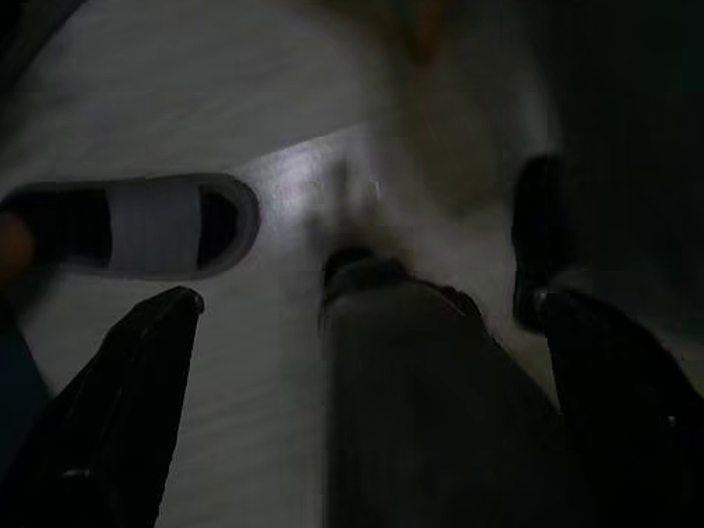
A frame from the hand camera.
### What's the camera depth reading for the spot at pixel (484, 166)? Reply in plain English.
In this image, the depth of the spot at pixel (484, 166) is roughly 57 cm.

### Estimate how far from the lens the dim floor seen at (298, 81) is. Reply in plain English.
Looking through the camera, the dim floor seen at (298, 81) is about 54 cm away.

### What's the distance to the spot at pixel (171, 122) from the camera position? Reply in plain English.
From the lens, the spot at pixel (171, 122) is about 54 cm away.

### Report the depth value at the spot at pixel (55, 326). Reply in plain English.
The spot at pixel (55, 326) sits 56 cm from the camera.

